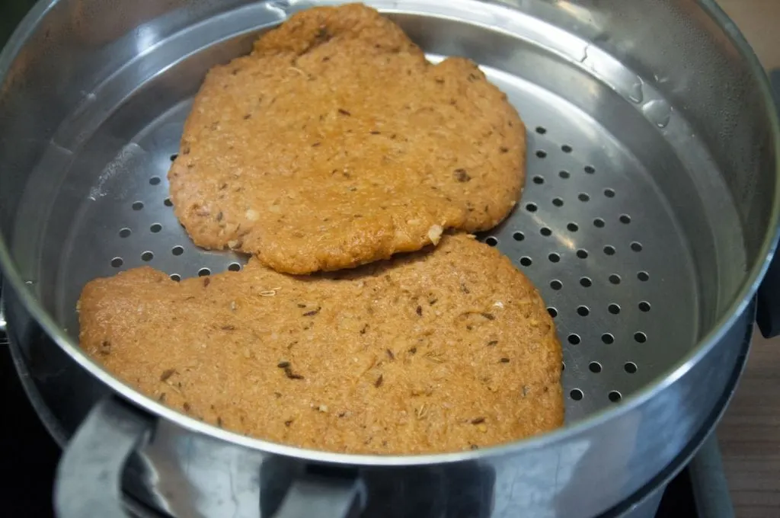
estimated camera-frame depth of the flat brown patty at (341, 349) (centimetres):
33.7
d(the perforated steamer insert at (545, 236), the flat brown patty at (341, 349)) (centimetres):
8.9
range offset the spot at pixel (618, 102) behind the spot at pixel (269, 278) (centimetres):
6.0
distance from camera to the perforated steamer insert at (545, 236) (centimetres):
38.1
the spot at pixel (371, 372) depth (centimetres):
33.2
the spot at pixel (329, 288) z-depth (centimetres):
35.1
